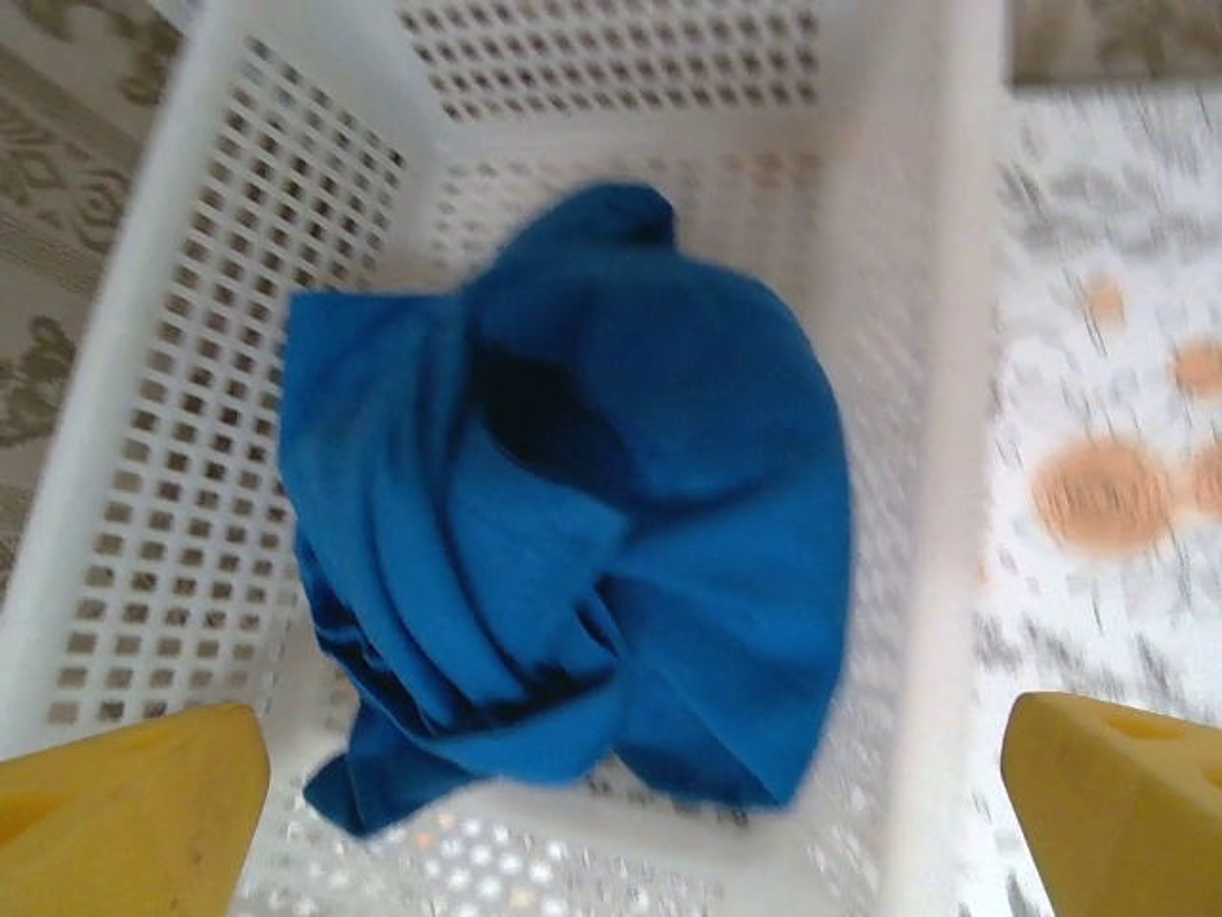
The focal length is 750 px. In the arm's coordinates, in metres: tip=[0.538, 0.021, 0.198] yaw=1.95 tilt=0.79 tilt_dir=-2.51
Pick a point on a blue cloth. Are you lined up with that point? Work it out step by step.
Blue cloth: at (566, 469)
Where the gripper would land if lowered straight down: (732, 710)
Error right in the image ≈ -0.038 m
Error up in the image ≈ 0.062 m
Image right, in the arm's axes = (cos(yaw), sin(yaw)) = (cos(1.95), sin(1.95)) = (-0.370, 0.929)
Image up, in the arm's axes = (-sin(yaw), cos(yaw)) = (-0.929, -0.370)
Move = error right × image right + error up × image up = -0.038 × (-0.370, 0.929) + 0.062 × (-0.929, -0.370) = (-0.044, -0.058) m
Target = tip + move = (0.538, 0.021) + (-0.044, -0.058) = (0.494, -0.037) m
Distance to move = √((-0.044)² + (-0.058)²) = 0.073 m
Lined up (within 0.02 m)? 0.073 ≥ 0.02, so no
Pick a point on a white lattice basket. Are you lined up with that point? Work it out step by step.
White lattice basket: at (346, 144)
Where the gripper would land if lowered straight down: (732, 710)
Error right in the image ≈ -0.144 m
Error up in the image ≈ 0.219 m
Image right, in the arm's axes = (cos(yaw), sin(yaw)) = (cos(1.95), sin(1.95)) = (-0.370, 0.929)
Image up, in the arm's axes = (-sin(yaw), cos(yaw)) = (-0.929, -0.370)
Move = error right × image right + error up × image up = -0.144 × (-0.370, 0.929) + 0.219 × (-0.929, -0.370) = (-0.150, -0.215) m
Target = tip + move = (0.538, 0.021) + (-0.150, -0.215) = (0.388, -0.194) m
Distance to move = √((-0.150)² + (-0.215)²) = 0.262 m
Lined up (within 0.02 m)? 0.262 ≥ 0.02, so no
